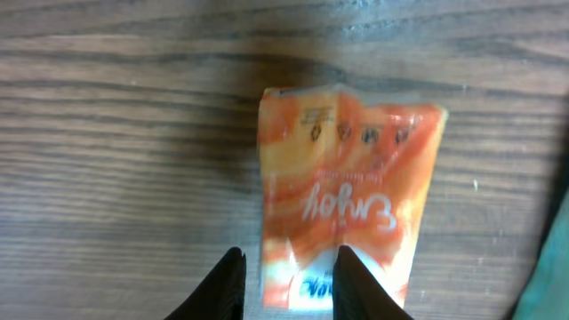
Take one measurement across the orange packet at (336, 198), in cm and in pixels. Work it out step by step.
Real size ~ 4.8 cm
Endpoints: (264, 198), (426, 198)
Size in pixels = 426 - 264 = 162 px
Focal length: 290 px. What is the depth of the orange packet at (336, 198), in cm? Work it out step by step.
Depth = focal length * real size / size in pixels = 290 * 4.8 / 162 = 8.6 cm
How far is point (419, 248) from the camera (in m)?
0.121
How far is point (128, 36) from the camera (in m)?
0.096
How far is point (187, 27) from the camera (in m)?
0.094
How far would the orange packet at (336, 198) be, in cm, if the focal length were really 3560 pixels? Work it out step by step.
Depth = focal length * real size / size in pixels = 3560 * 4.8 / 162 = 105.5 cm
